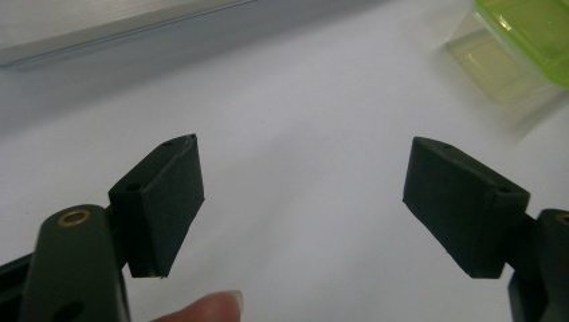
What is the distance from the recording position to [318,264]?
6.57 inches

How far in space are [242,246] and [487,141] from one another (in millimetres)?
224

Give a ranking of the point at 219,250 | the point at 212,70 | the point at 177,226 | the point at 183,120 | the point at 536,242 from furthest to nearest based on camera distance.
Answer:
the point at 212,70, the point at 183,120, the point at 219,250, the point at 177,226, the point at 536,242

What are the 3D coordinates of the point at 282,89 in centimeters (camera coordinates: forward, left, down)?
(21.6, 0.2, -5.3)

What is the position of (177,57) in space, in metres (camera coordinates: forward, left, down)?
(0.204, 0.075, -0.073)

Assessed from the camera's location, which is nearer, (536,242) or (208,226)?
(536,242)

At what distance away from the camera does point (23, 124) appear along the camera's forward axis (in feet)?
0.52

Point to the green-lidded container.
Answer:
[524, 40]

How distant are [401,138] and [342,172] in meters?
0.06

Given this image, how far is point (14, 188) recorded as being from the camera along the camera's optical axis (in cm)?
14.5

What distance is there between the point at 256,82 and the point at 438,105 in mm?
158

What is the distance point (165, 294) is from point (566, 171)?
1.092ft

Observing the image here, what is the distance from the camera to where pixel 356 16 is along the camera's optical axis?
0.28m

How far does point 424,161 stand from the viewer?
9.6 centimetres

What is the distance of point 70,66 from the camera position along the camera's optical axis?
7.11 inches

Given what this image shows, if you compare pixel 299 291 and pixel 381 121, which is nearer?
pixel 299 291

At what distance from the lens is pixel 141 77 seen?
0.19 m

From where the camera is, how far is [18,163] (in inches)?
5.93
